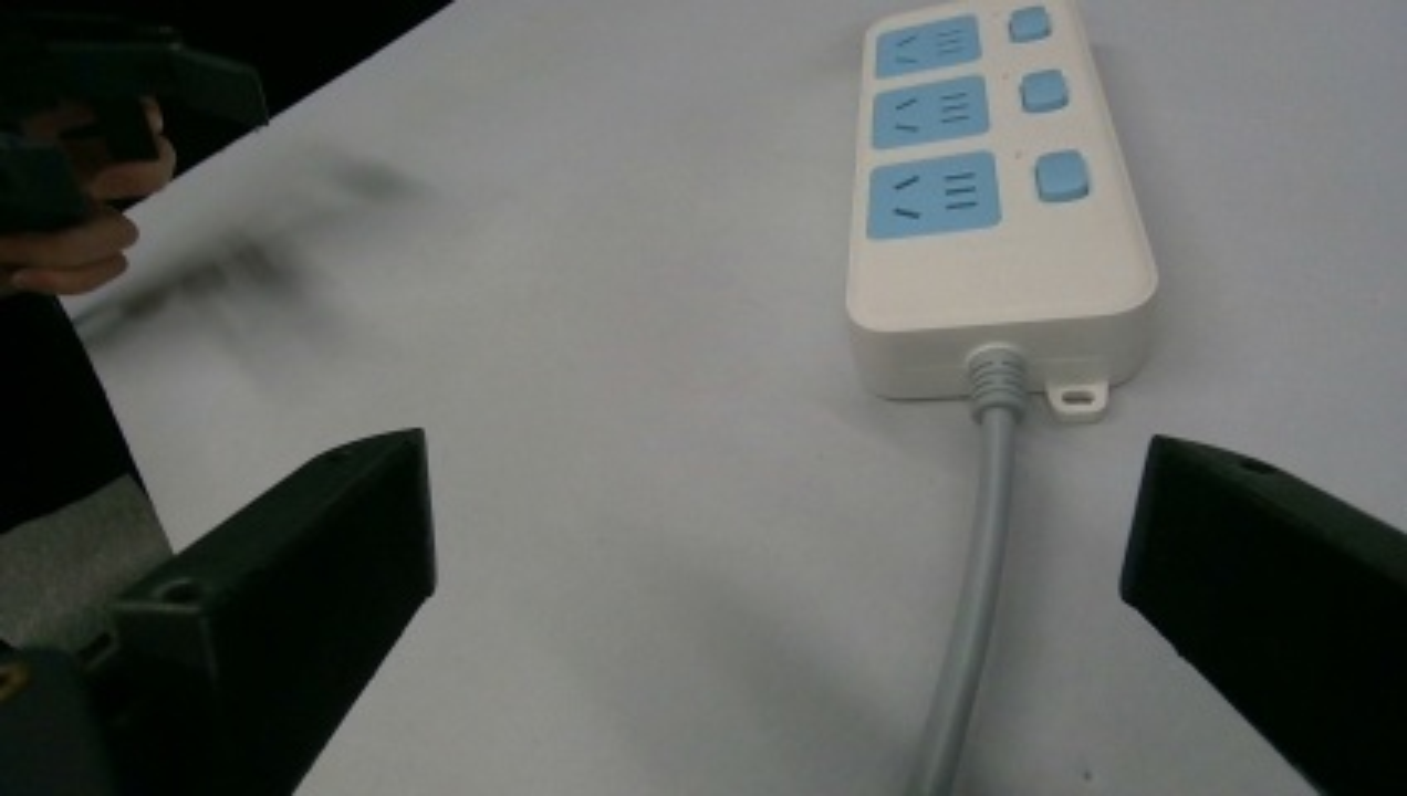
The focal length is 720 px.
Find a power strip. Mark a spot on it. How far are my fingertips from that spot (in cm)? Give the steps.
Where the fingertips would meet: pixel (759, 439), depth: about 11.2 cm
Power strip: pixel (1000, 240), depth: about 18.0 cm
Ahead = object depth - fingertip depth = 18.0 - 11.2 = 6.8 cm
Right of the fingertips: about 6.6 cm
Down from the fingertips: about -4.6 cm
Distance = sqrt(ahead^2 + right^2 + down^2) = sqrt(6.8^2 + 6.6^2 + (-4.6)^2) = 10.5 cm
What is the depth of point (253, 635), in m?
0.062
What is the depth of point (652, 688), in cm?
16.6
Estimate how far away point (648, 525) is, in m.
0.195
